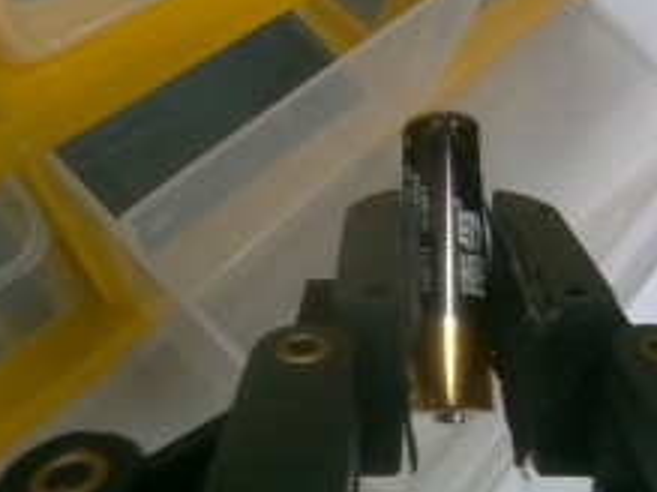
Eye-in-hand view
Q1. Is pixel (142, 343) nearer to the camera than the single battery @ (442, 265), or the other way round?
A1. the single battery @ (442, 265)

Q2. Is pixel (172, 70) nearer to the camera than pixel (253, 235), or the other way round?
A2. pixel (172, 70)

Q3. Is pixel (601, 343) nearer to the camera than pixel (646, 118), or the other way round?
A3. pixel (601, 343)

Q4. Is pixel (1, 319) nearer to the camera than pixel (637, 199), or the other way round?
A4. pixel (1, 319)

